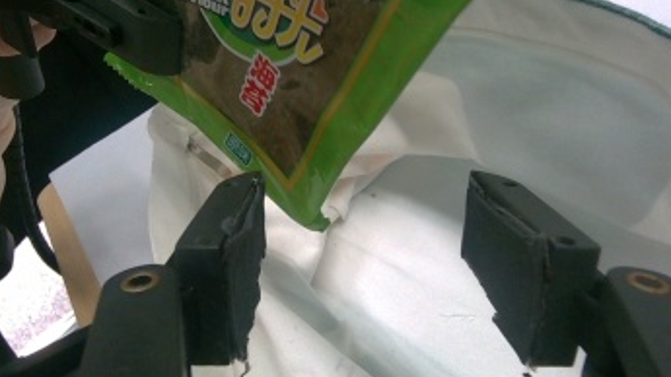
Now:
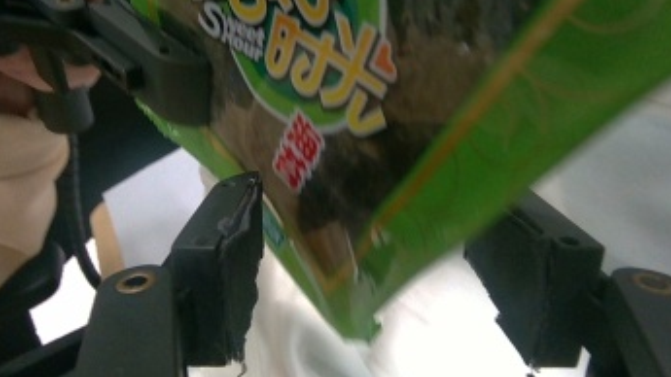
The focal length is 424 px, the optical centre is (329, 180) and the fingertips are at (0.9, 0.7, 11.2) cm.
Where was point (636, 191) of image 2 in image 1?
[520, 117]
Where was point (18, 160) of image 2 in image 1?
out of view
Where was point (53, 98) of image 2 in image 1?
[5, 63]
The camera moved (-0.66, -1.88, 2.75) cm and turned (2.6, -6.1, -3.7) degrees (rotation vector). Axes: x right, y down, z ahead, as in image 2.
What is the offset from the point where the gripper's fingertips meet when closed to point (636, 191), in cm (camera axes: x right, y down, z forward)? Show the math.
In image 1: (520, 117)
Lens distortion: small
Corrected for the turn = (520, 117) rotated by (-2.6, 6.1, 3.7) degrees = (579, 148)
Parallax in x = 579 - 636 = -57 px
Pixels from centre = 579 - 329 = 250 px
Depth = (focal length * move right - pixels from centre * move ahead) / parallax = (424 * (-0.66) - 250 * 2.75) / (-57) = (-279.84 - 687.5) / (-57) = -967.34 / (-57) = 17.0 cm
Right of the camera ~ 12.5 cm
Down from the camera ~ 0.5 cm
Offset = (right, down, depth) - fingertips = (12.5, 0.5, 17.0) - (0.9, 0.7, 11.2) = (11.6, -0.2, 5.8) cm
Between the fingers? no
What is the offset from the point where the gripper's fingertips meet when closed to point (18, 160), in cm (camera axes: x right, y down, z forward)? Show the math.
In image 1: out of view, so can't triangulate
Depth ~ 23.4 cm
Right of the camera ~ -17.4 cm
Down from the camera ~ -1.1 cm
Offset = (right, down, depth) - fingertips = (-17.4, -1.1, 23.4) - (0.9, 0.7, 11.2) = (-18.3, -1.8, 12.2) cm
Between the fingers? no
